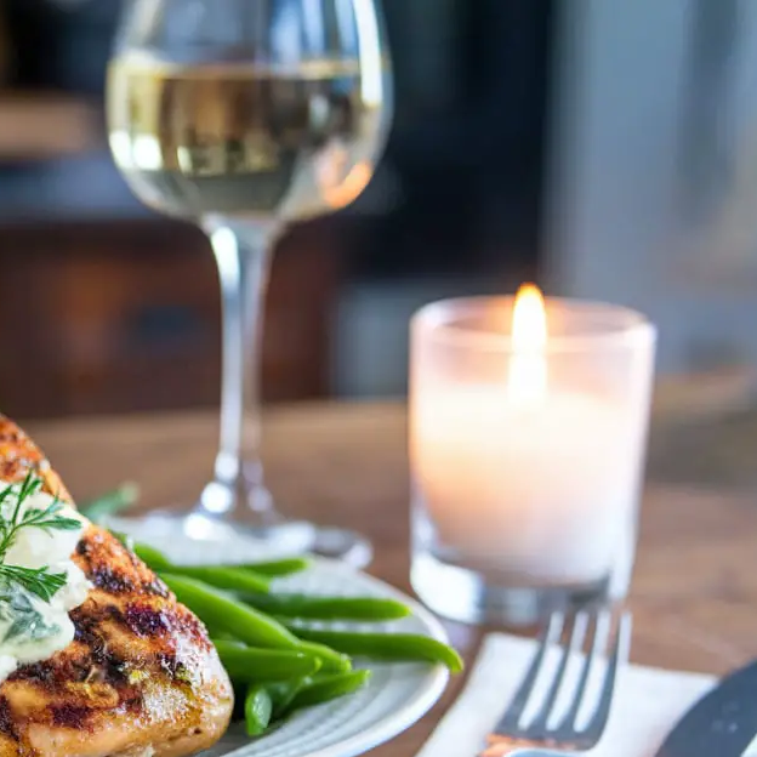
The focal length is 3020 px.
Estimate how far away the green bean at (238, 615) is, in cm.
69.2
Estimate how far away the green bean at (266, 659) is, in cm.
66.9
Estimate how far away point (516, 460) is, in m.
0.768
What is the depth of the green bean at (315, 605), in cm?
71.2
